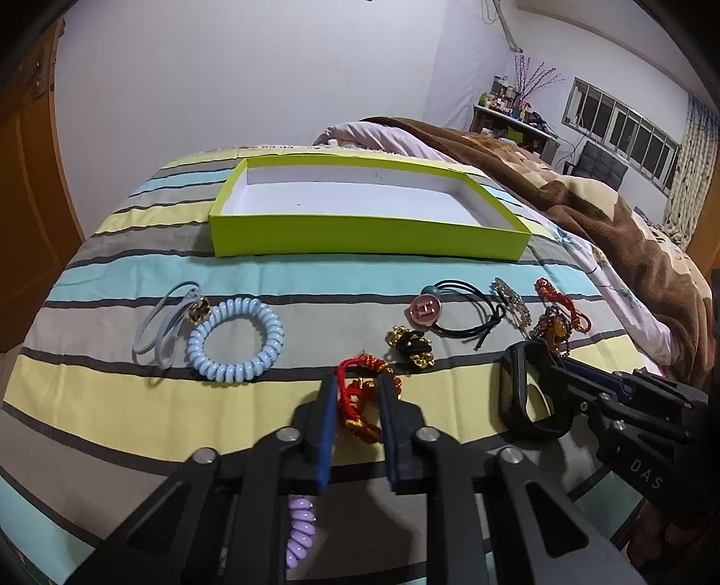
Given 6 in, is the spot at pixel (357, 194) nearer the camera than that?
no
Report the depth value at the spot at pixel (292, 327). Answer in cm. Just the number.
15
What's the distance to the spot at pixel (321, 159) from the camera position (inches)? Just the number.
11
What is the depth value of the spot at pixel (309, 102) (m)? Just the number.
1.08
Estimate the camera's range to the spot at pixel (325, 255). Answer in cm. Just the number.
20
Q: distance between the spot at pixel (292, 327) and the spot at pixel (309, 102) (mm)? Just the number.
1399
